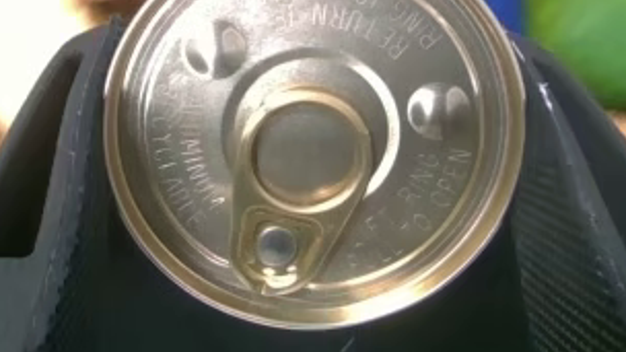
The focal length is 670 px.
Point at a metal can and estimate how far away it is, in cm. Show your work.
Pixel: (314, 124)
Opposite edges: (106, 127), (522, 127)
Size in the image = 522 - 106 = 416 px
Real size ~ 6.6 cm
Depth = focal length * real size / size in the image = 670 * 6.6 / 416 = 10.6 cm
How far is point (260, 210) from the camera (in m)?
0.102
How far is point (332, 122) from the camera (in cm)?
10.0
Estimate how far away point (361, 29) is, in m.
0.104
